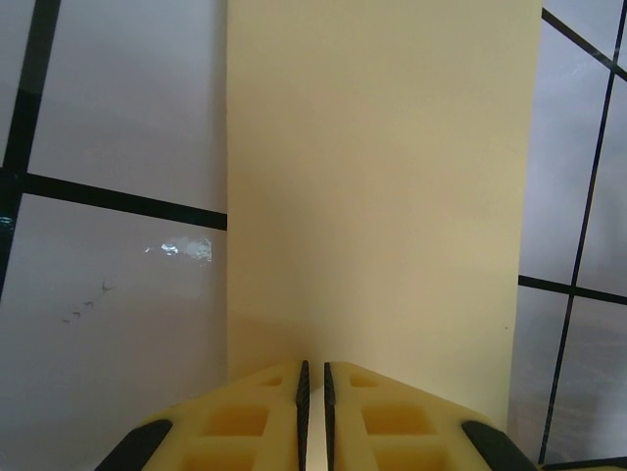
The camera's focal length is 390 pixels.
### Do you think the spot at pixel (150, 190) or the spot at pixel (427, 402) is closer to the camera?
The spot at pixel (427, 402)

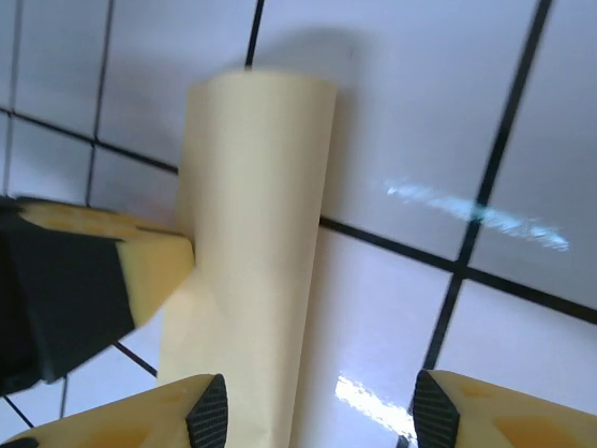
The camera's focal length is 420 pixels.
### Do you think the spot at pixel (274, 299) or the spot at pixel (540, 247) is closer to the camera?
The spot at pixel (540, 247)

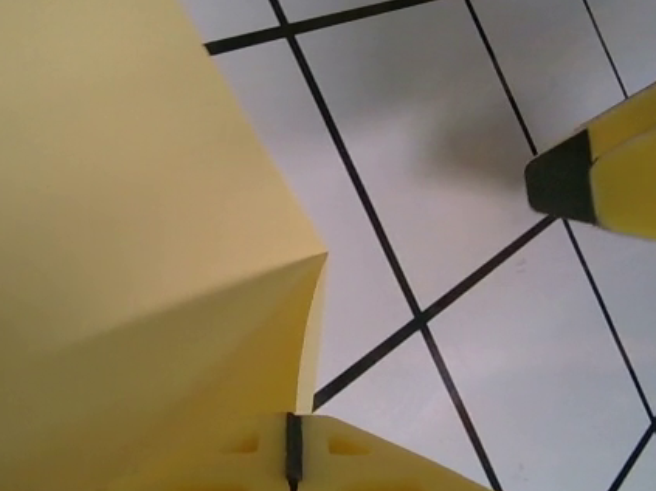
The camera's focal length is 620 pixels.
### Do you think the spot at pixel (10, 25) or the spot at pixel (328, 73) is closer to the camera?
The spot at pixel (10, 25)

